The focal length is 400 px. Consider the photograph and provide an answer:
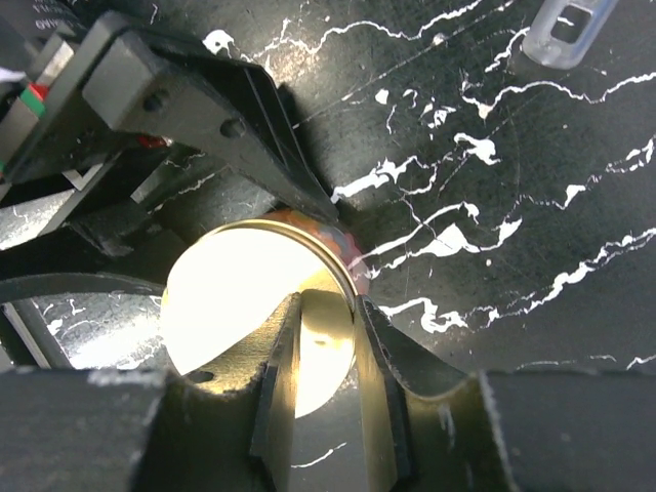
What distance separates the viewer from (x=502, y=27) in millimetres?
182

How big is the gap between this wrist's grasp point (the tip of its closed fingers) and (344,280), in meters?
0.012

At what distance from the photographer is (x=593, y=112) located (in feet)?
0.598

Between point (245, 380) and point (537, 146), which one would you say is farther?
point (537, 146)

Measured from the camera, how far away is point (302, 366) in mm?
158

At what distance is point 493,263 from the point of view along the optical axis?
20.4 cm

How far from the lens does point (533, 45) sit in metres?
0.171

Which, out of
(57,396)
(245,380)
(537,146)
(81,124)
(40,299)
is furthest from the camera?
(40,299)

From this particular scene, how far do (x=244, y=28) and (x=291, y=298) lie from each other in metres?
0.148

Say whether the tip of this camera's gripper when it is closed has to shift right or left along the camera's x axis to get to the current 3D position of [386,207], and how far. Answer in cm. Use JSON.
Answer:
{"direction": "right", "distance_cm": 3.0}

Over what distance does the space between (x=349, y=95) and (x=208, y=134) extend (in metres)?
0.094

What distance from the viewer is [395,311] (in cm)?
21.9

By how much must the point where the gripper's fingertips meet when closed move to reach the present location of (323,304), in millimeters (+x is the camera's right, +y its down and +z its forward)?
(-1, 1, 3)

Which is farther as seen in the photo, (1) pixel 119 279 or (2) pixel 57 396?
(1) pixel 119 279

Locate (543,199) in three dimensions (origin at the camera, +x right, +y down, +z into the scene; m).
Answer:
(0.103, -0.025, 0.194)

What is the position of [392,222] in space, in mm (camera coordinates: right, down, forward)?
(31, -14, 210)

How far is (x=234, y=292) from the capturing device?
157mm

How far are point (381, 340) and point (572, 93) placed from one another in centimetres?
16.1

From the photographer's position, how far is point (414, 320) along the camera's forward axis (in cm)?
21.8

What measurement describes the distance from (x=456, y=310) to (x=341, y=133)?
11.0 centimetres

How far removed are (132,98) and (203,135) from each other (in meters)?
0.030

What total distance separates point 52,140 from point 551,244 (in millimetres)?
208

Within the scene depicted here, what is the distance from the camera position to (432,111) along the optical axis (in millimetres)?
195

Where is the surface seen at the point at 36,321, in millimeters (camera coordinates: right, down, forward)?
(-199, 48, 267)

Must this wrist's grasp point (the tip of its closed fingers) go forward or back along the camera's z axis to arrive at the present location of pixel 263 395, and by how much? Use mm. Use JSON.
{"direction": "back", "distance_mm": 74}

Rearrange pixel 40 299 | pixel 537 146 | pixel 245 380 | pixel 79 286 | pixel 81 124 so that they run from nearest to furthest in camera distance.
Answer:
pixel 245 380, pixel 81 124, pixel 79 286, pixel 537 146, pixel 40 299

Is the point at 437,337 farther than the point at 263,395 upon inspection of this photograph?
Yes
